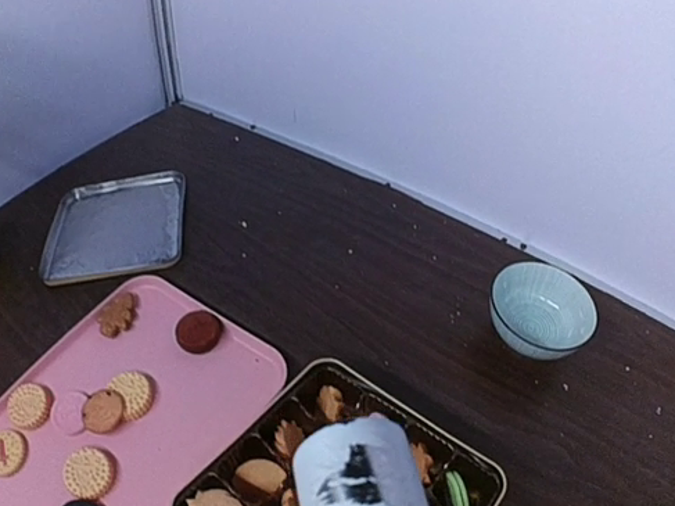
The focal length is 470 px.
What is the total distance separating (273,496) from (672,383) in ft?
1.407

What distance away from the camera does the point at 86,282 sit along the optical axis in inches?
19.65

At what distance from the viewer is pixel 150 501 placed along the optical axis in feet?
1.060

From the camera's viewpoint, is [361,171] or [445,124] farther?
[361,171]

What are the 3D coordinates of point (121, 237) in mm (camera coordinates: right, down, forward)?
(-271, -21, 549)

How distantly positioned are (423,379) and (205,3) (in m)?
0.663

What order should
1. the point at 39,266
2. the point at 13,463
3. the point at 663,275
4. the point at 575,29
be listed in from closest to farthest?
the point at 13,463 < the point at 575,29 < the point at 663,275 < the point at 39,266

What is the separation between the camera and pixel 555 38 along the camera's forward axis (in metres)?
0.421

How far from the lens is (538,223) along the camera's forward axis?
0.557 metres

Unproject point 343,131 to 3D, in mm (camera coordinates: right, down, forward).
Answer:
(7, -177, 670)

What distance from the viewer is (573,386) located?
41.3 centimetres

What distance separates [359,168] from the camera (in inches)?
27.18

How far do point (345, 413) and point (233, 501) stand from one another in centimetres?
11.2

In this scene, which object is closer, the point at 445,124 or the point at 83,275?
the point at 83,275

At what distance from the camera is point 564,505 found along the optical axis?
1.069 ft

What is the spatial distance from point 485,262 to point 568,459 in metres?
0.253

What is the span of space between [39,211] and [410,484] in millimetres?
702

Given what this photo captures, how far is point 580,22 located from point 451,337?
353 millimetres

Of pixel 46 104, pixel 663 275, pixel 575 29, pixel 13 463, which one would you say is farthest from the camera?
pixel 46 104

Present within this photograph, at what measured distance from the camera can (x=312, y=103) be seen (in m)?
0.676

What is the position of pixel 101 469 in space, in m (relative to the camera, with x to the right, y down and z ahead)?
(-0.200, 0.177, 0.332)

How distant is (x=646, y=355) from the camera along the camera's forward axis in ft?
1.435
